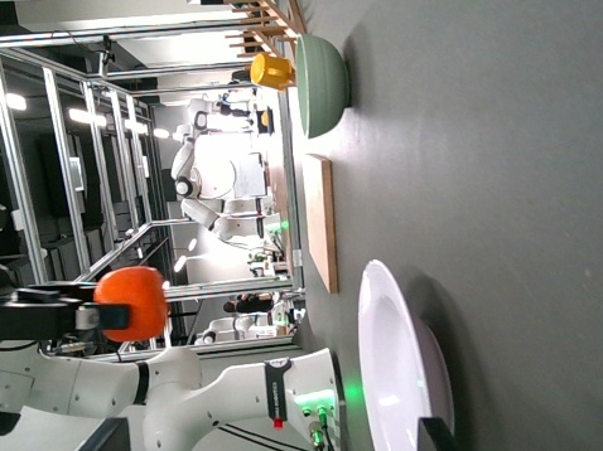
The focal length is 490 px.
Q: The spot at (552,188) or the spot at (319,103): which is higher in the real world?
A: The spot at (319,103).
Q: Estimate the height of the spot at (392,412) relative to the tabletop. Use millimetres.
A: ~19 mm.
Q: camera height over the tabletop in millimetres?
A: ~129 mm.
